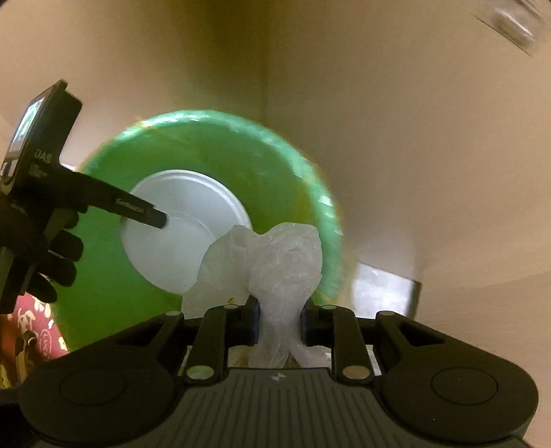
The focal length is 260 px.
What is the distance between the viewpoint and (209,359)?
0.06 m

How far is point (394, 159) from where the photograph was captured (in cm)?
20.8

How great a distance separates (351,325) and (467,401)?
0.05 m

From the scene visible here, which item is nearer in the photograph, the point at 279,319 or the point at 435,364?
the point at 435,364

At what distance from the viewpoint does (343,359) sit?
6.0 cm

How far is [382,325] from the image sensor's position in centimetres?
7.8

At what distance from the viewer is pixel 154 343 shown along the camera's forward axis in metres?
0.06

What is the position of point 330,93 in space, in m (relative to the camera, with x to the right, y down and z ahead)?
(0.041, -0.099, 0.180)

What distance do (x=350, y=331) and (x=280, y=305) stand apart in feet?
0.12

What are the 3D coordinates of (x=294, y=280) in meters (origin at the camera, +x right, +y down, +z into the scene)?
(0.008, 0.023, 0.105)

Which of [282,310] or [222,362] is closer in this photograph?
[222,362]

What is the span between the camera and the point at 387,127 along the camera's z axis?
0.601ft

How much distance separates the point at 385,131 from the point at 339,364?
18.2 cm

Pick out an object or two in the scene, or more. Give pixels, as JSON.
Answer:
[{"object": "crumpled clear plastic bag", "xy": [274, 250]}, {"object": "cup", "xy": [189, 211]}, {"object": "bin", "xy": [282, 161]}, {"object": "red patterned mat", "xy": [27, 332]}]

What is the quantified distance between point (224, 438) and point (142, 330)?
0.161ft

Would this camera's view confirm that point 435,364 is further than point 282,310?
No

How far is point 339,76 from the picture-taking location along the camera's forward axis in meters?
0.17

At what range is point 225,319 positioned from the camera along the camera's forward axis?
0.08 m
